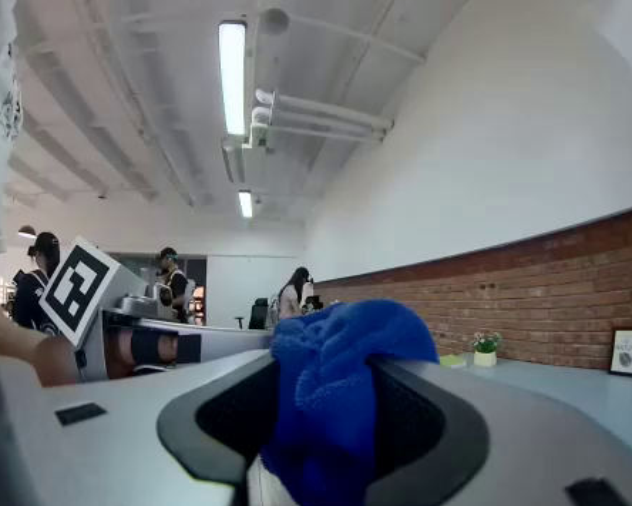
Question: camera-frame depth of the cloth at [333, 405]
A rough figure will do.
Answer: It's 9 cm away.

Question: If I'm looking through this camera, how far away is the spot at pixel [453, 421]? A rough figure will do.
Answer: The camera is 5 cm from the spot at pixel [453, 421].

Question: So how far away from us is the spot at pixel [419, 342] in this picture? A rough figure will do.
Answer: 10 cm, roughly.

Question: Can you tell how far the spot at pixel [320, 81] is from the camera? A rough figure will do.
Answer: It's 188 cm away.

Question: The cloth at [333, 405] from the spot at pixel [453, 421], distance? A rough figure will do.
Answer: It comes to 6 cm.

